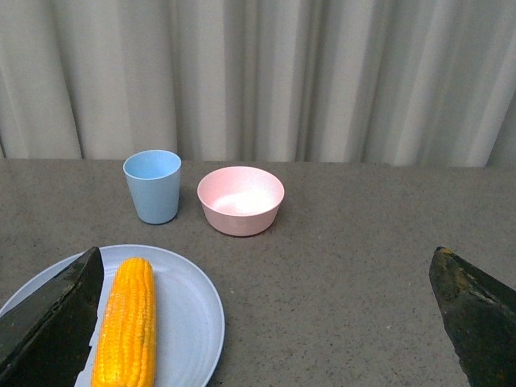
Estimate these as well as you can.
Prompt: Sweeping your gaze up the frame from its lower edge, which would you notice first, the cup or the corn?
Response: The corn.

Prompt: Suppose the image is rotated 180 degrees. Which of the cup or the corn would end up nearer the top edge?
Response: The corn.

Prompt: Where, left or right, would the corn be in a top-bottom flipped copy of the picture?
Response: Left.

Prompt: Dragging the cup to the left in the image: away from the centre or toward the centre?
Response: Away from the centre.

